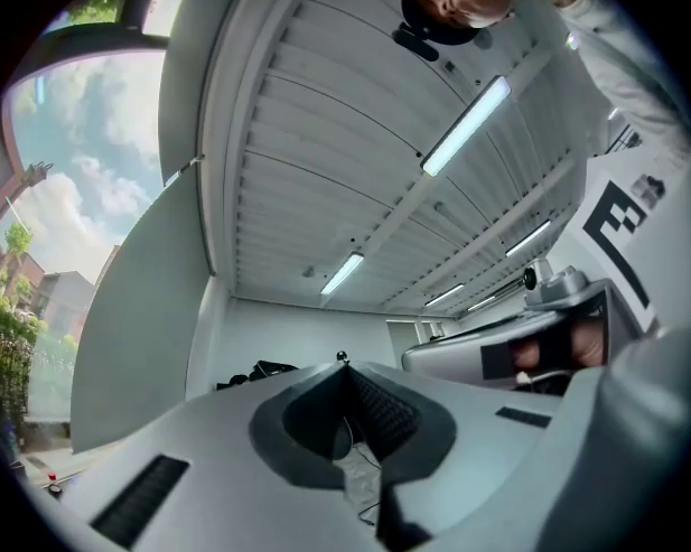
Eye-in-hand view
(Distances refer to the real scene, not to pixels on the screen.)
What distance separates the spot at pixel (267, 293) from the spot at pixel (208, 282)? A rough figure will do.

1.36 m

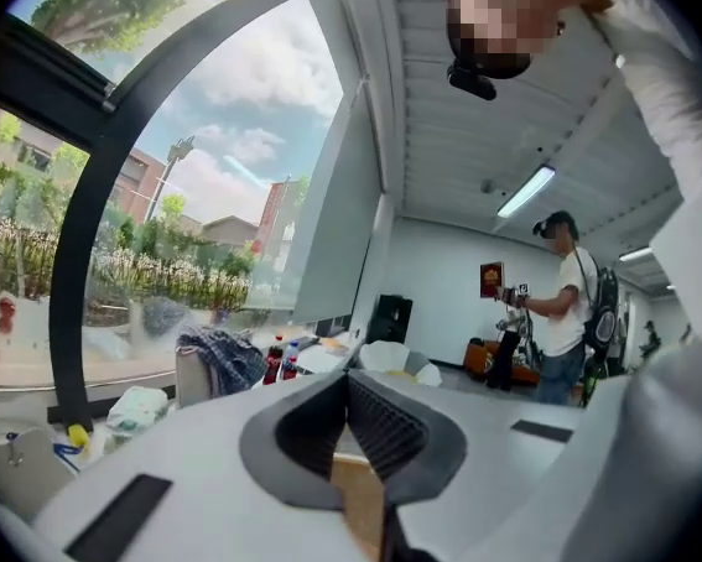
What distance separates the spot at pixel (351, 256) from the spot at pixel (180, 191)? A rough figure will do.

1.57 m

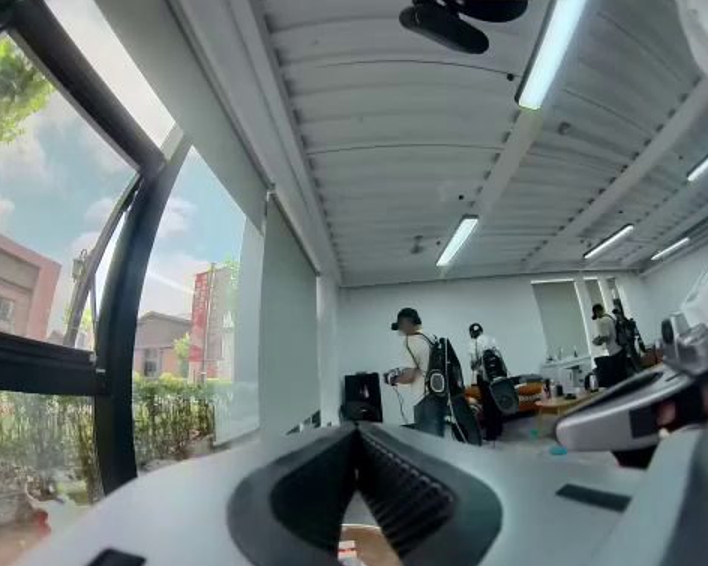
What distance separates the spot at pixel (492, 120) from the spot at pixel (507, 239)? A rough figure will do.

2.34 m

